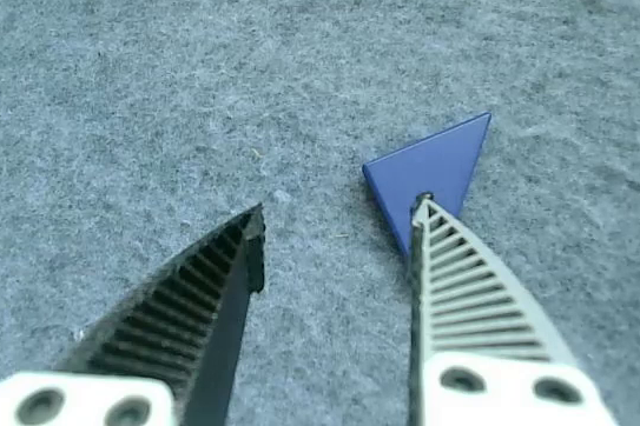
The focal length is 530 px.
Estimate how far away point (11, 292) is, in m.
0.182
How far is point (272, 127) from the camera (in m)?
0.193
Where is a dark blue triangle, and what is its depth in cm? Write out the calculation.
Location: (431, 174)
Edge pixels: (424, 139), (456, 214)
Size in the image = √((456 - 424)² + (214 - 139)²) = 82 px
True size ≈ 2.6 cm
Depth = focal length × true size / size in the image = 530 × 2.6 / 82 = 16.8 cm
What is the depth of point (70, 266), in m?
0.183
